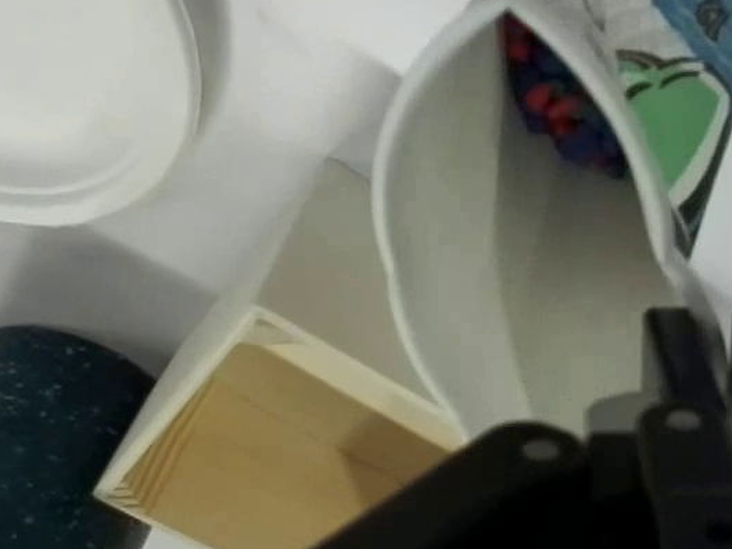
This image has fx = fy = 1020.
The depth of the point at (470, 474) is 11.5 cm.
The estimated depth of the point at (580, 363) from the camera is 18.7 cm.
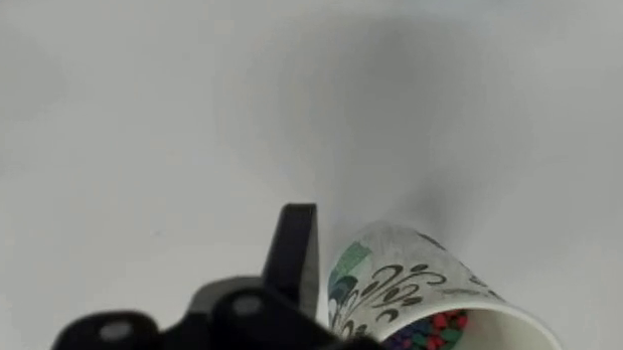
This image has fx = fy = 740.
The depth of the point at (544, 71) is 34.1 cm.
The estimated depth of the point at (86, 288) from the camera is 35.3 cm.
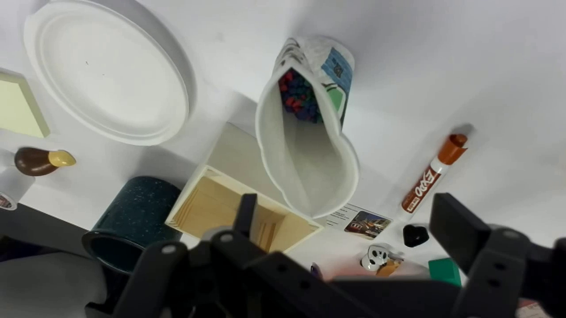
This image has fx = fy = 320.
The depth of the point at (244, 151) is 32.0 cm.
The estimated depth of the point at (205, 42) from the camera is 27.7 cm.
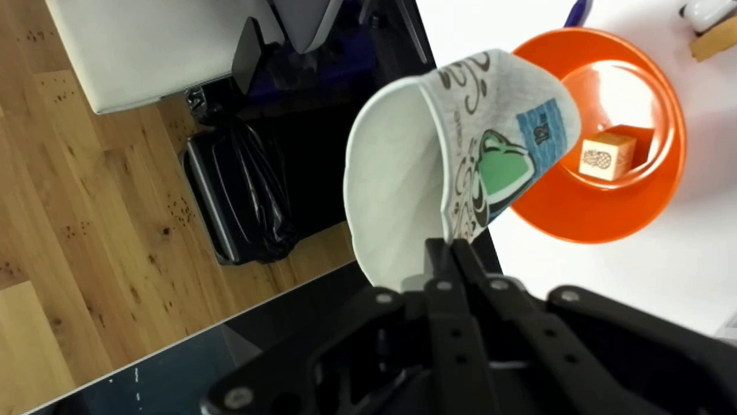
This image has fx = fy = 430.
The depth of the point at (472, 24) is 46.9 cm.
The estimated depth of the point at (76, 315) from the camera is 140.2 cm.
